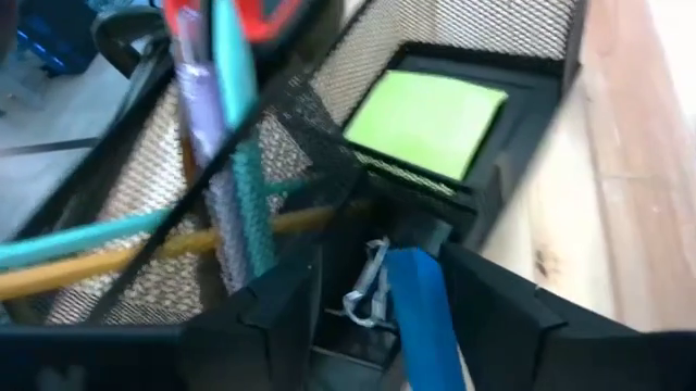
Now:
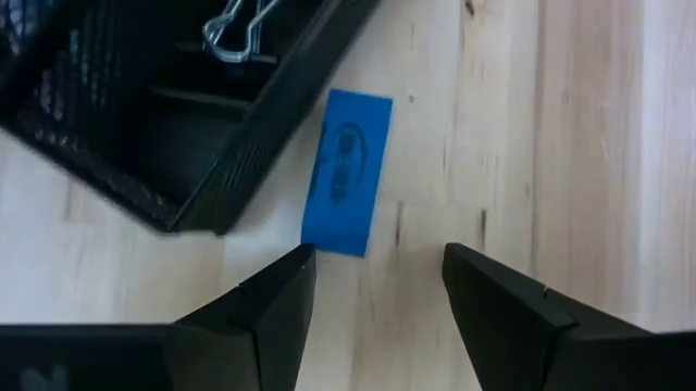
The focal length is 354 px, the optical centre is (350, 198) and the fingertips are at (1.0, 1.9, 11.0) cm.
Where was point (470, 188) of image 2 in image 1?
out of view
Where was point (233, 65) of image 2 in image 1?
[367, 329]
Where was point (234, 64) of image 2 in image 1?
[368, 328]
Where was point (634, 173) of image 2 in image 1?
out of view
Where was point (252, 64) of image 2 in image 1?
[381, 329]
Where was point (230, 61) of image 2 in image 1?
[364, 325]
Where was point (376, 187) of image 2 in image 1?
out of view
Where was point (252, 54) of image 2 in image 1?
[379, 321]
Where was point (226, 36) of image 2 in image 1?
[360, 305]
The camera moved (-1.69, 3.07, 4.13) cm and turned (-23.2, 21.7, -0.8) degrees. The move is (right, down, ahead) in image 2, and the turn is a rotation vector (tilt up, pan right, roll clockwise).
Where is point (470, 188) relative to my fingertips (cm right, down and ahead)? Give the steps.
In image 1: out of view, so can't triangulate
Depth by eye: about 11.3 cm
Right of the camera = (x - centre x) * depth / focal length = (470 - 350) * 11.3 / 354 = 3.8 cm
Down from the camera = (y - centre y) * depth / focal length = (188 - 198) * 11.3 / 354 = -0.3 cm
From the fingertips = (right, down, depth) - fingertips = (3.8, -0.3, 11.3) - (1.0, 1.9, 11.0) = (2.8, -2.2, 0.3) cm
Between the fingers? no
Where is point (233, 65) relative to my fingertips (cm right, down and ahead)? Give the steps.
In image 1: (367, 329)
Lens distortion: small
Corrected for the turn = (367, 329) rotated by (23.2, -21.7, 0.8) degrees = (229, 181)
Shift in y = 181 - 65 = 116 px
Pixels from centre = 181 - 198 = -17 px
Depth = (focal length * move down - pixels from centre * move ahead) / shift = (354 * 3.07 - (-17) * 4.13) / 116 = (1086.78 - (-70.21)) / 116 = 1156.99 / 116 = 10.0 cm
Right of the camera = (x - centre x) * depth / focal length = (233 - 350) * 10.0 / 354 = -3.3 cm
Down from the camera = (y - centre y) * depth / focal length = (65 - 198) * 10.0 / 354 = -3.8 cm
From the fingertips = (right, down, depth) - fingertips = (-3.3, -3.8, 10.0) - (1.0, 1.9, 11.0) = (-4.3, -5.7, -1.0) cm
Between the fingers? no
